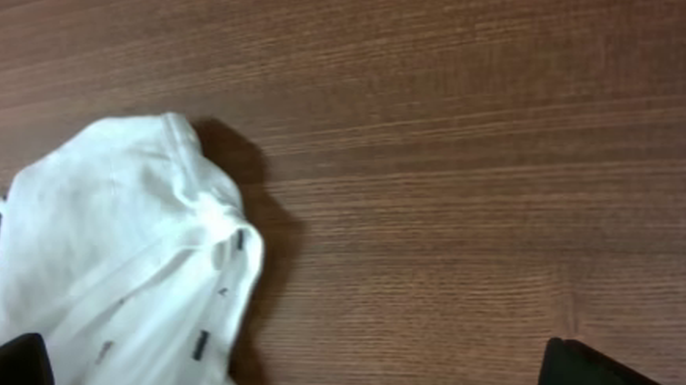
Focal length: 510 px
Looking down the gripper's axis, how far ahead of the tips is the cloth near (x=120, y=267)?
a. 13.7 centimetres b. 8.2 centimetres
a.
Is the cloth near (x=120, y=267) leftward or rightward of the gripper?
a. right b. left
b.
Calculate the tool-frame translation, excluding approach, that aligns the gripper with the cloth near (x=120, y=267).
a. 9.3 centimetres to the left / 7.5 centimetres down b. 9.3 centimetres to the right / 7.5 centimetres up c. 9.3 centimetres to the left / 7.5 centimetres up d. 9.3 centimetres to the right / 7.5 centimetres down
a.
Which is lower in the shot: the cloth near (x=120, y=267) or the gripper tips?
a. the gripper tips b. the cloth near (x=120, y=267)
a.
